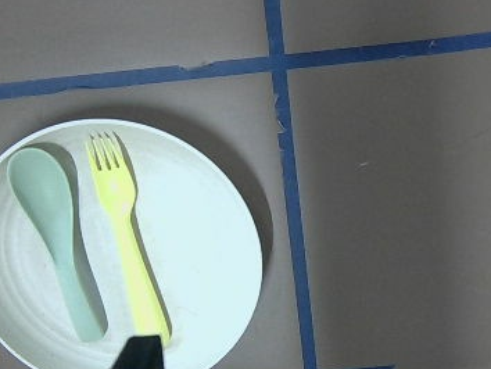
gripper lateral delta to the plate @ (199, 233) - 0.096 m left.
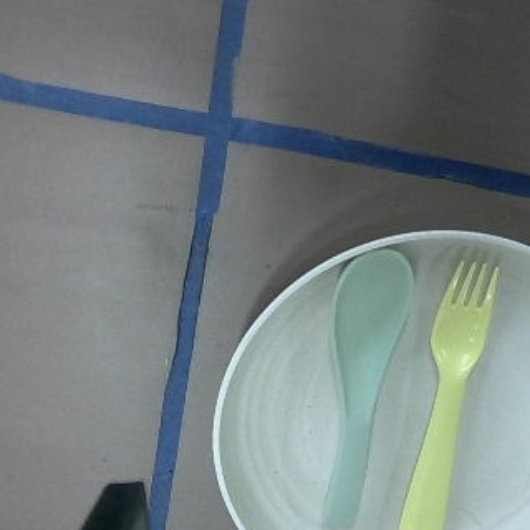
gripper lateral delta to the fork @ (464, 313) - 0.049 m right.
